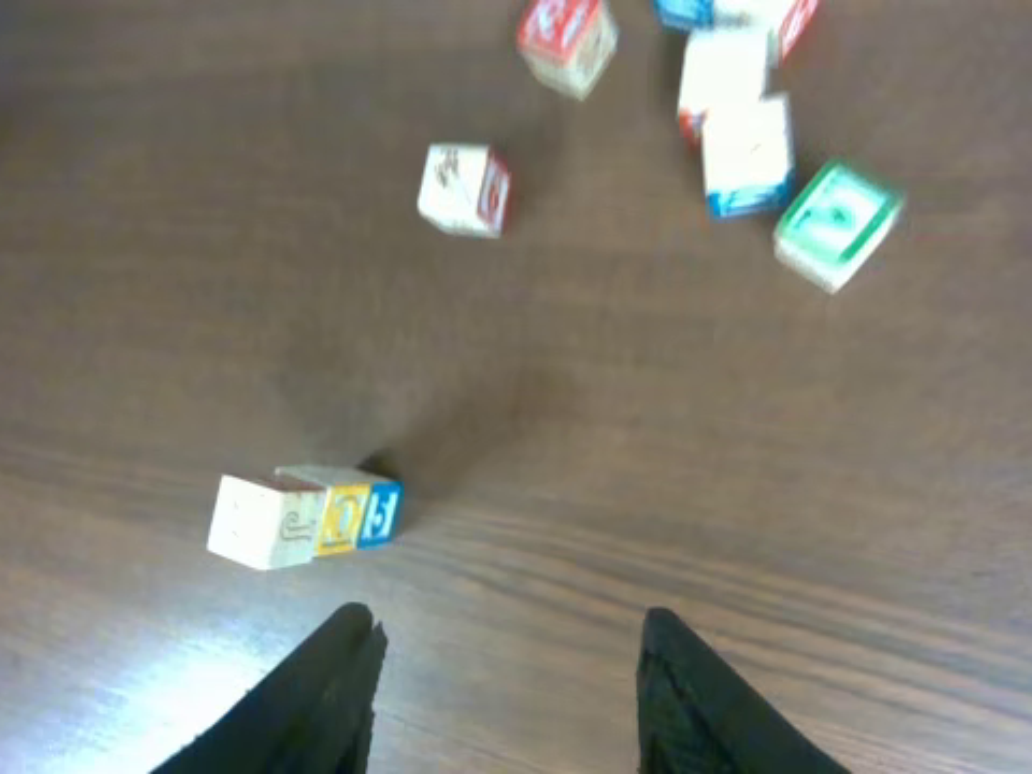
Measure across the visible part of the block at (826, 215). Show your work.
True size ≈ 3.3 cm
Edges: (799, 194), (872, 251)
Size in the image = sqrt((872 - 799)^2 + (251 - 194)^2) = 93 px
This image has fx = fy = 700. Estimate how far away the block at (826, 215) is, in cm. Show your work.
Depth = focal length * true size / size in the image = 700 * 3.3 / 93 = 24.8 cm
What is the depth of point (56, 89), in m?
0.489
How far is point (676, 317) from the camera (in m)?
0.302
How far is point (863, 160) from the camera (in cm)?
28.1
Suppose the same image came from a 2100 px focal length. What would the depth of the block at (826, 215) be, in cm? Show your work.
Depth = focal length * true size / size in the image = 2100 * 3.3 / 93 = 74.5 cm
